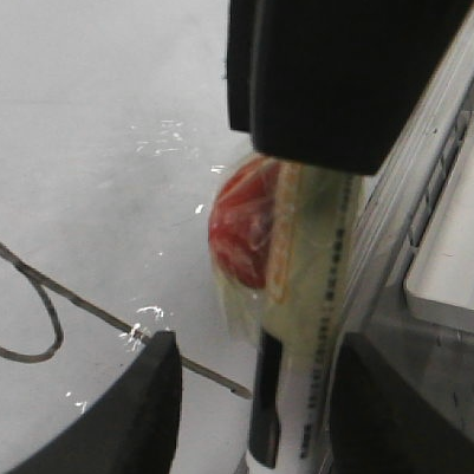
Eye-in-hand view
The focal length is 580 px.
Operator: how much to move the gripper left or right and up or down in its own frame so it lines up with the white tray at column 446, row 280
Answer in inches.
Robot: right 5.5; down 4.9
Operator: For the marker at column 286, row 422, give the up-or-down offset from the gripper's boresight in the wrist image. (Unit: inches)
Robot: down 0.3
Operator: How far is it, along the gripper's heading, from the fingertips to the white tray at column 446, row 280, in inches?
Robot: 10.9
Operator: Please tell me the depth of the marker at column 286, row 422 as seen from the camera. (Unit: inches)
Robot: 4.6
